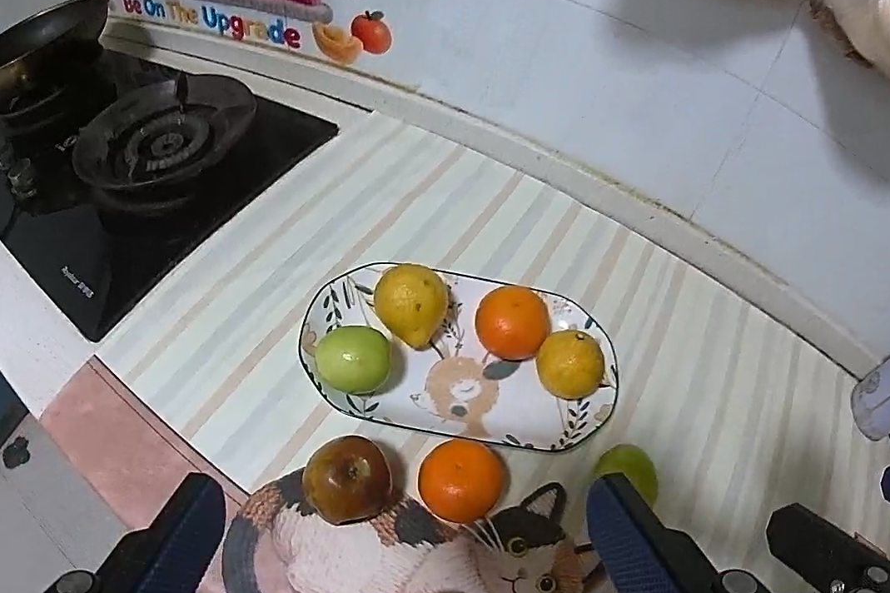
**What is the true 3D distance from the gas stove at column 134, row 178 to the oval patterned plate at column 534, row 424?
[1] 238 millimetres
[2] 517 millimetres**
2

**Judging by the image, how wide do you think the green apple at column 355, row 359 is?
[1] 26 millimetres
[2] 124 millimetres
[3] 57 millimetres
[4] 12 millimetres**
3

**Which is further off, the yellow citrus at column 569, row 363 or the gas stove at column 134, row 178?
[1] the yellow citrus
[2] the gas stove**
2

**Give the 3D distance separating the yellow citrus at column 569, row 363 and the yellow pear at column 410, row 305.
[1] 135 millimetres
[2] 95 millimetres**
1

